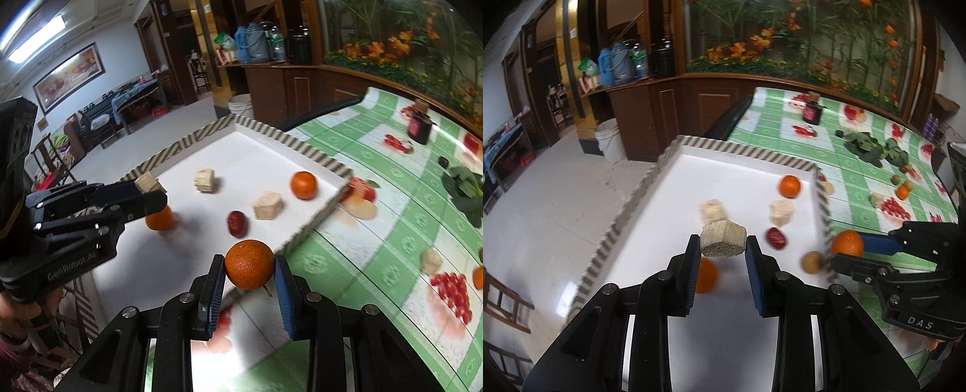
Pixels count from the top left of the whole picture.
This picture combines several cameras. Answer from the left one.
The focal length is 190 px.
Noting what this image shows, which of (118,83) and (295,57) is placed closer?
(295,57)

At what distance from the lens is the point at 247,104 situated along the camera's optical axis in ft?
5.528

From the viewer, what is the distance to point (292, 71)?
1115 mm

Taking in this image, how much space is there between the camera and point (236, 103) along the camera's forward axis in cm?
173.5

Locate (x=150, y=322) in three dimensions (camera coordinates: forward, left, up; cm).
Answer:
(6.1, 3.9, -5.2)

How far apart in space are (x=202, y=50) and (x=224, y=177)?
7.374ft

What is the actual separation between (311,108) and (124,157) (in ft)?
7.862

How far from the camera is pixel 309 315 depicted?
0.216 feet

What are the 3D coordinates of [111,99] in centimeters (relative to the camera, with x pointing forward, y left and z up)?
(334.9, 300.8, 232.6)

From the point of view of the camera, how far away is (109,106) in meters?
3.212

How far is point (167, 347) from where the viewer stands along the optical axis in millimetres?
46

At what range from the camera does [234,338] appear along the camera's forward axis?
12.9 cm

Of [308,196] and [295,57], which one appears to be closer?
[308,196]

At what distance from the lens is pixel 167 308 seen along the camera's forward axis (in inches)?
2.60

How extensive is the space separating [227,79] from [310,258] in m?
2.048

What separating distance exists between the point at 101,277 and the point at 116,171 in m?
2.428

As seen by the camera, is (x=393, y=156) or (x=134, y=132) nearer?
(x=393, y=156)
